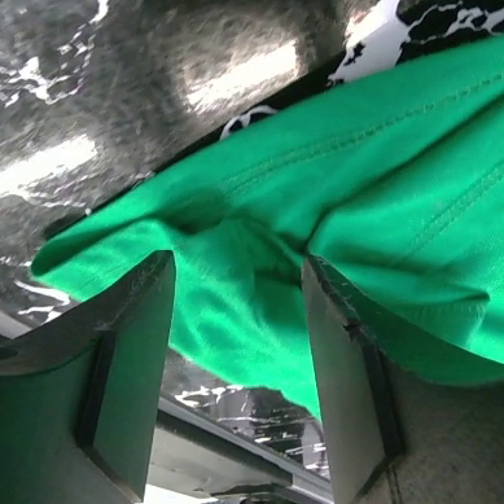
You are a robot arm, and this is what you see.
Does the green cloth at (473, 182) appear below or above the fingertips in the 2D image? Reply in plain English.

The green cloth at (473, 182) appears above the fingertips in the 2D image.

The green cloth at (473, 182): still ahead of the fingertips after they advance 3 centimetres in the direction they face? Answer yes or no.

no

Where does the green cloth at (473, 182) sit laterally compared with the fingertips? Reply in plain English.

In the left-right direction, the green cloth at (473, 182) is displaced from the claw by 6.6 centimetres right.

